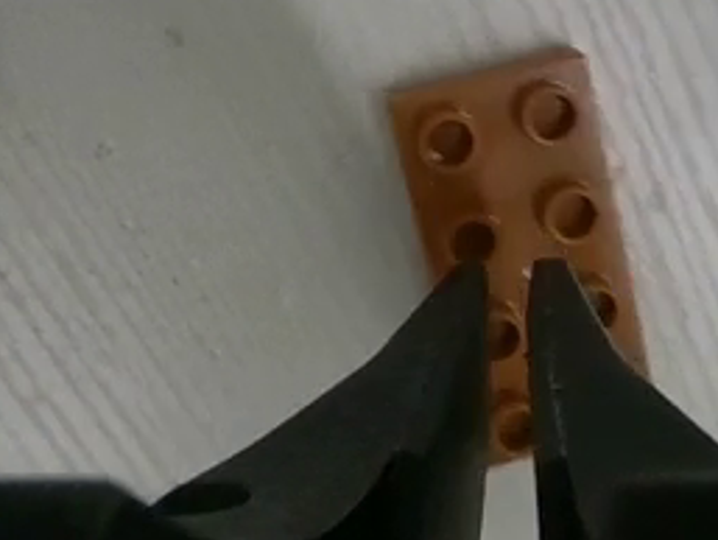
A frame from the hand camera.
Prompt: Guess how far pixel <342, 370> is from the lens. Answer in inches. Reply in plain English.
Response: It's about 4.2 inches away.

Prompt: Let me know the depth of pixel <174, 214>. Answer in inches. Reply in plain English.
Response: Somewhere near 7.0 inches.

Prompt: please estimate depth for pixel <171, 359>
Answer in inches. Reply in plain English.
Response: Roughly 7.3 inches from the viewpoint.

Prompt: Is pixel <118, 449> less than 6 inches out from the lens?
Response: No

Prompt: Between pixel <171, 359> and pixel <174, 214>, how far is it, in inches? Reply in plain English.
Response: Just about 0.9 inches.

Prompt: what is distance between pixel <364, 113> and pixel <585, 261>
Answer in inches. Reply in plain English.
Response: I get 1.7 inches.

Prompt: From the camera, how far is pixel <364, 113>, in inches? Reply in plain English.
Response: Looks like 6.9 inches.

